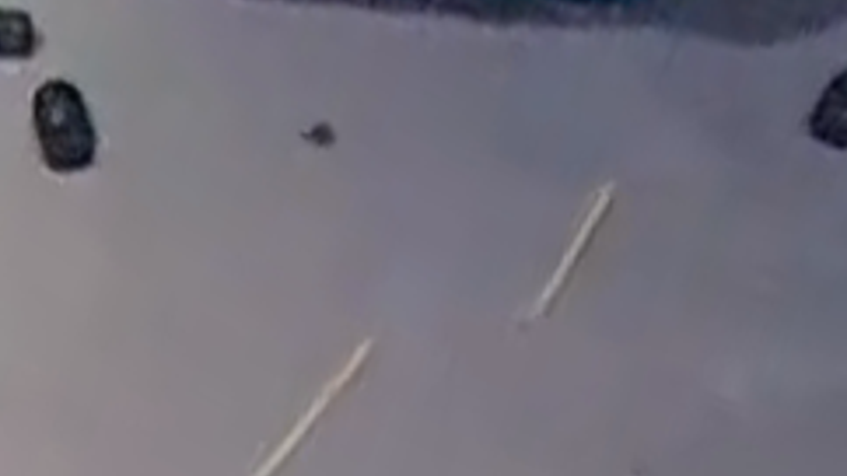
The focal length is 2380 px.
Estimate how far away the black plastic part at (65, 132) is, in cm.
62.8
